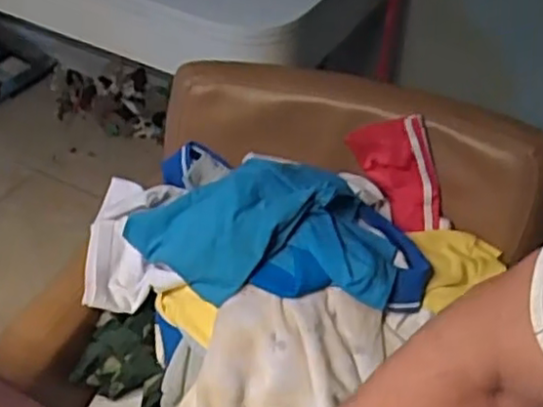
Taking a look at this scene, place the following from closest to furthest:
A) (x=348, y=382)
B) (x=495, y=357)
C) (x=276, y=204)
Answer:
(x=495, y=357) < (x=348, y=382) < (x=276, y=204)

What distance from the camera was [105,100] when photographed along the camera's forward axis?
7.659ft

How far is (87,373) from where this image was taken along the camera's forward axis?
90.8 centimetres

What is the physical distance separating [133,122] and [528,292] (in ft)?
6.503

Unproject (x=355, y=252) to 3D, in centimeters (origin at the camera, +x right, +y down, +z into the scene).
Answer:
(10.7, 6.3, 87.8)

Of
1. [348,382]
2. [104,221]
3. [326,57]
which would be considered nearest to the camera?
[348,382]

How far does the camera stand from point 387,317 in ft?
2.809

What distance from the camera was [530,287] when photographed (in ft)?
1.170

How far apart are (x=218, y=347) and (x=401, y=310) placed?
0.237 m

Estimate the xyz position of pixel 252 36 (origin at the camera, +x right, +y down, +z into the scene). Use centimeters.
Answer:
(-3.6, -31.2, 130.0)

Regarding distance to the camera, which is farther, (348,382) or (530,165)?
(530,165)

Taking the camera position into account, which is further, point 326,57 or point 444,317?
point 326,57

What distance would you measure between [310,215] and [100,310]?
1.038 ft

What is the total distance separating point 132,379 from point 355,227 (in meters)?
0.364

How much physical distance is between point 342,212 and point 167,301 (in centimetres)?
26.9

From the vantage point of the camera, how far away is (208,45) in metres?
1.310

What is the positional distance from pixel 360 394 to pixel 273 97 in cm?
67.8

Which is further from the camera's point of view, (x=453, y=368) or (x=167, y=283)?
(x=167, y=283)

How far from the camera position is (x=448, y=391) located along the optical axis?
39.1 cm

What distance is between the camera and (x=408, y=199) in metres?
1.029

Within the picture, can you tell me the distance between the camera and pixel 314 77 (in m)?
1.030

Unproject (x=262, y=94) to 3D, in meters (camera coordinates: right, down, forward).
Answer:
(-0.014, -0.164, 1.040)

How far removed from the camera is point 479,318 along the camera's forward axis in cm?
38.8
